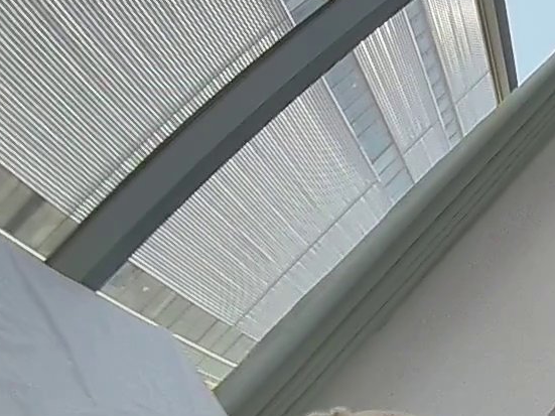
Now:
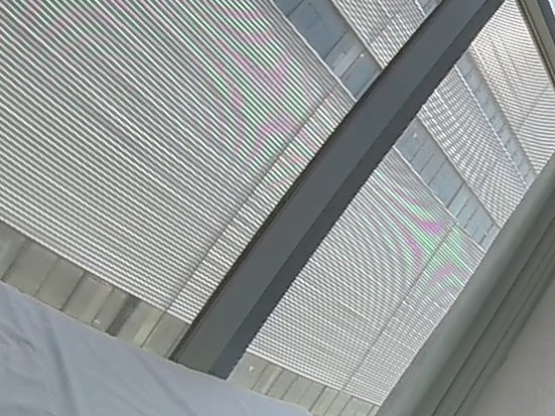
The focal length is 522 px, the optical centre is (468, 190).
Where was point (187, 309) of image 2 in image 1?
[83, 215]
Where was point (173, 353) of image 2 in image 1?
[52, 255]
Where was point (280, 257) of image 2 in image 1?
[172, 177]
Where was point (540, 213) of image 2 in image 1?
[447, 184]
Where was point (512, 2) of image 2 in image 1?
out of view
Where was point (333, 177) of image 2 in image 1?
[242, 107]
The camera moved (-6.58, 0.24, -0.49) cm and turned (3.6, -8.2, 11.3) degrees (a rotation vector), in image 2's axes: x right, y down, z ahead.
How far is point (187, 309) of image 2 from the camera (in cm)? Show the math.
Match in image 1: (83, 215)
Lens distortion: too large to triangulate
Depth ≈ 129.3 cm
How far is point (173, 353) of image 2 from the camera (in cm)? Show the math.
Match in image 1: (52, 255)
Lens distortion: too large to triangulate
Depth ≈ 127.8 cm
